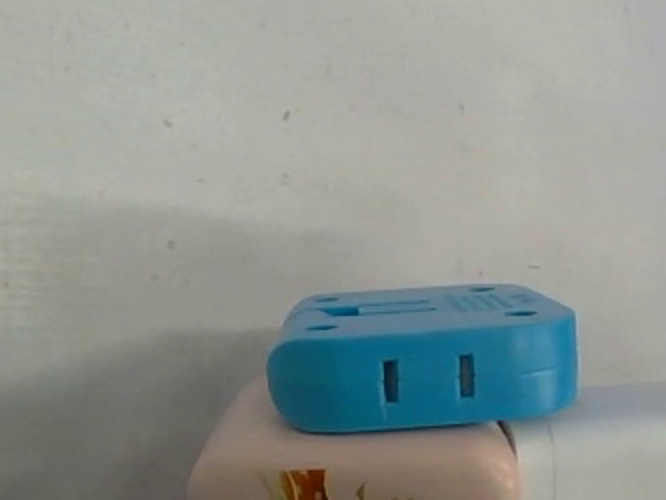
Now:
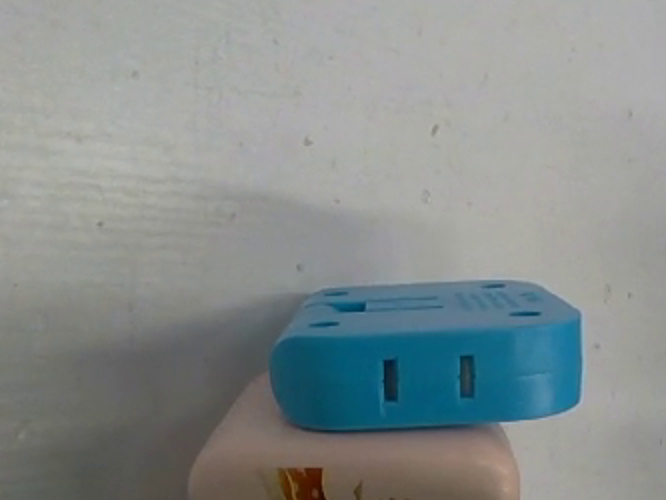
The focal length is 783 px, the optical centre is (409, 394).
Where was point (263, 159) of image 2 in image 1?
[126, 138]
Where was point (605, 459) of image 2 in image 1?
hidden
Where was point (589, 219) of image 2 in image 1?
[436, 203]
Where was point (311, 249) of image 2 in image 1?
[181, 227]
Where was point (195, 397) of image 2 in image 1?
[79, 374]
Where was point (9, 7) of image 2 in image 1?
out of view
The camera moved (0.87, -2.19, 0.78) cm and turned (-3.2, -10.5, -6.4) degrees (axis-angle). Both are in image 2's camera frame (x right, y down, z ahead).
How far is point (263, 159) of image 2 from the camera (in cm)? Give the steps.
Match in image 1: (126, 138)
Lens distortion: small
Without the rotation = (126, 138) rotated by (3.2, 10.5, 6.4) degrees = (307, 80)
Shift in y = 80 - 159 = -79 px
Pixels from centre = 80 - 394 = -314 px
Depth = (focal length * move down - pixels from centre * move ahead) / shift = (783 * (-2.19) - (-314) * 0.78) / (-79) = (-1714.77 - (-244.92)) / (-79) = -1469.85 / (-79) = 18.6 cm
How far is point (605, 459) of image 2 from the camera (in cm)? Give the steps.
Match in image 1: hidden, so can't triangulate
Estimated depth: about 29.8 cm
